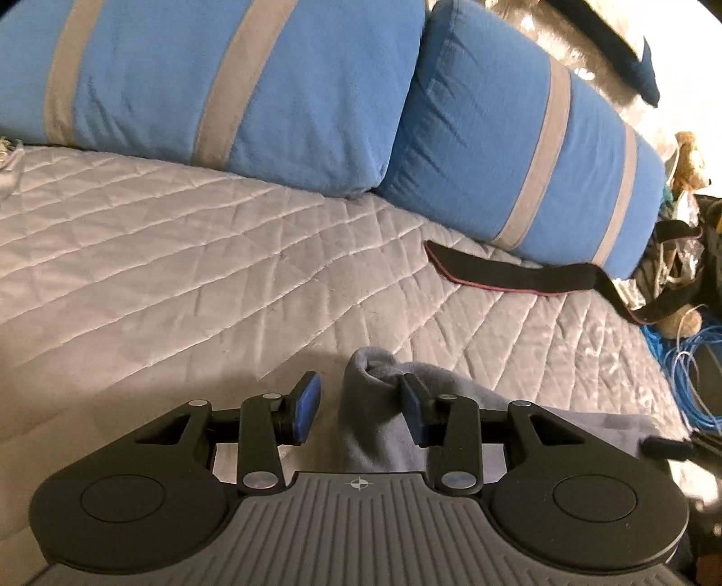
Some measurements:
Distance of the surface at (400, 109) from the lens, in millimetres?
353 mm.
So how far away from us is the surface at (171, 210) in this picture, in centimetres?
26.6 cm.
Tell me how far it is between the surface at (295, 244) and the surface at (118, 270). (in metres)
0.152 m.
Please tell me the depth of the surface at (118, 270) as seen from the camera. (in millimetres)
201 mm.
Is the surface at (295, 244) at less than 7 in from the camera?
No.
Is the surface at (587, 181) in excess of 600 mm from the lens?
No.
